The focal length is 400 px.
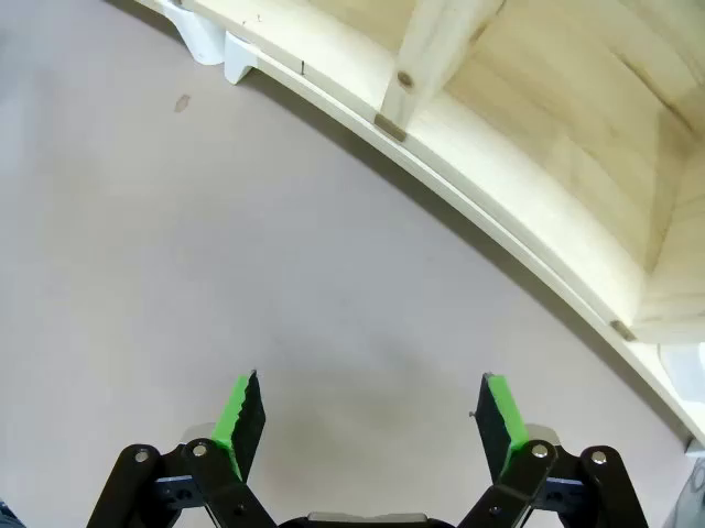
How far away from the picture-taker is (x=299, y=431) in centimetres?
24.1

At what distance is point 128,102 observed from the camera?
26.0cm

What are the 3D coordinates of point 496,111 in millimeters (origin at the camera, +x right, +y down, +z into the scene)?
(84, -96, 213)

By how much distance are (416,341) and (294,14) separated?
0.741ft

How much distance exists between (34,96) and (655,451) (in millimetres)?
659

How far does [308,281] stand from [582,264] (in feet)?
0.556

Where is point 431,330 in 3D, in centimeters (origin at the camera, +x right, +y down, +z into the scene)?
(5.1, 3.8, 26.0)

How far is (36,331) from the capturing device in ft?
0.742

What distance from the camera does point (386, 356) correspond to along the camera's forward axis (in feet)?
0.835

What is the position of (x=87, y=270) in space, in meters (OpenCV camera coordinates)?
(-0.189, -0.003, 0.239)

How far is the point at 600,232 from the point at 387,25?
18.5cm

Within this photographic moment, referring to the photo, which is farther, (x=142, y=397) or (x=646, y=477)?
(x=646, y=477)

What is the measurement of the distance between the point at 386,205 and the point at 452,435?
16.4 centimetres

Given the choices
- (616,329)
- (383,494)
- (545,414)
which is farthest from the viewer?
(545,414)

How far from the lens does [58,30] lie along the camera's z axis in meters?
0.262

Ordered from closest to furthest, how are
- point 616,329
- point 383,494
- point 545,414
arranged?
1. point 616,329
2. point 383,494
3. point 545,414

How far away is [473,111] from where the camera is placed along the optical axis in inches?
8.28

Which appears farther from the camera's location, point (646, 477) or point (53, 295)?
point (646, 477)

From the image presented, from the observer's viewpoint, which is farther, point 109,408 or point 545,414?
point 545,414

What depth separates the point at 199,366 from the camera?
24.0 cm

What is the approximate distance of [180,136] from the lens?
261mm

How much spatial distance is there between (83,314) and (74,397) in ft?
0.200

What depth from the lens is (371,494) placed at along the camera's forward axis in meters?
0.239
